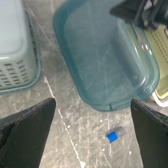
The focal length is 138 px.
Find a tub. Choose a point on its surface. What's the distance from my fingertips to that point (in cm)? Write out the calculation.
Where the fingertips would meet: at (99, 102), depth ≈ 14.9 cm
Tub: at (105, 56), depth ≈ 53.8 cm
Ahead = object depth - fingertip depth = 53.8 - 14.9 = 38.9 cm
Right of the fingertips ≈ 2.8 cm
Down from the fingertips ≈ -13.0 cm
Distance = √(ahead² + right² + down²) = √(38.9² + 2.8² + (-13.0)²) = 41.1 cm
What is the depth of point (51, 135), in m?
0.408
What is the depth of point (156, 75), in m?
0.353
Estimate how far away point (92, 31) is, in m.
0.541
